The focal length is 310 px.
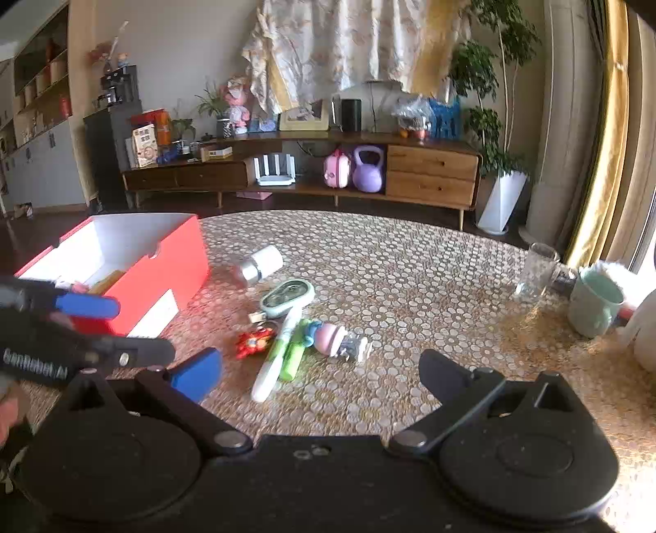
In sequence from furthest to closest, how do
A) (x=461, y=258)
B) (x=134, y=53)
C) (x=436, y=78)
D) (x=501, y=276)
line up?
(x=134, y=53) → (x=436, y=78) → (x=461, y=258) → (x=501, y=276)

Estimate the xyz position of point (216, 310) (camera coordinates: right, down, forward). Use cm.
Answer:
(-14.4, 4.1, 39.8)

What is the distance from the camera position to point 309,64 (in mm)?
1509

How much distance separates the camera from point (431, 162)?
1.45 m

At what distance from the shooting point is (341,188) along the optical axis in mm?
1723

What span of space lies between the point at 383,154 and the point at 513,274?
4.189 ft

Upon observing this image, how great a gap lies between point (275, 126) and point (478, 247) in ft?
5.62

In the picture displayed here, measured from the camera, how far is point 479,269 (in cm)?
46.6

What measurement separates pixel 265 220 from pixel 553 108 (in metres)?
1.60

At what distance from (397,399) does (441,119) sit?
69.82 inches

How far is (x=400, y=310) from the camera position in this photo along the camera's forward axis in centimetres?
39.2

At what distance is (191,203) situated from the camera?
210.1 centimetres

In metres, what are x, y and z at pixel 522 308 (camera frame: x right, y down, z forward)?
(0.297, 0.042, 0.382)

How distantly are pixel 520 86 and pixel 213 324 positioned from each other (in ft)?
6.11

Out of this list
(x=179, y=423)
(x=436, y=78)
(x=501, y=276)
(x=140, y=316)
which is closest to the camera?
(x=179, y=423)

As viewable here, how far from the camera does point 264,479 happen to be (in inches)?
1.84

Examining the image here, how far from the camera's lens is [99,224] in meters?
0.46

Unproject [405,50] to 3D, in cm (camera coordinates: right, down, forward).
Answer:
(45.8, -126.3, 129.0)

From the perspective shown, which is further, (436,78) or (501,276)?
(436,78)

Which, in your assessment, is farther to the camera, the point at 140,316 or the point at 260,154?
the point at 260,154

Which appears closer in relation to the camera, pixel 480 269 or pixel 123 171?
pixel 480 269

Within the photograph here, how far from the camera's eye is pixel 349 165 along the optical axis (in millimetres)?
1654

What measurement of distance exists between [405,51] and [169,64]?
1744 mm
